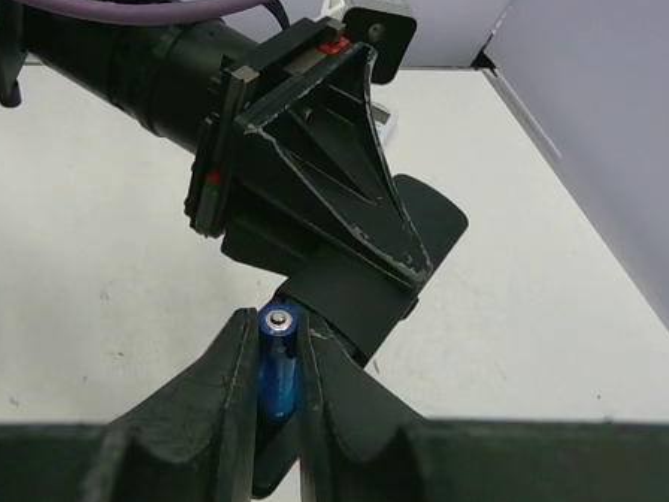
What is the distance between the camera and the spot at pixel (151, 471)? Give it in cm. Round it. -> 4 centimetres
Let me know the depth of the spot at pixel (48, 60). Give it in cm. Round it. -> 25 centimetres
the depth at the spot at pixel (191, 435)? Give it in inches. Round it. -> 3 inches
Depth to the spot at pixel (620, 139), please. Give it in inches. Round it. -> 28 inches
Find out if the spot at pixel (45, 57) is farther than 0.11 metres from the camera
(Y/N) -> Y
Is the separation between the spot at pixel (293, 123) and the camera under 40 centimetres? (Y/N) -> Y
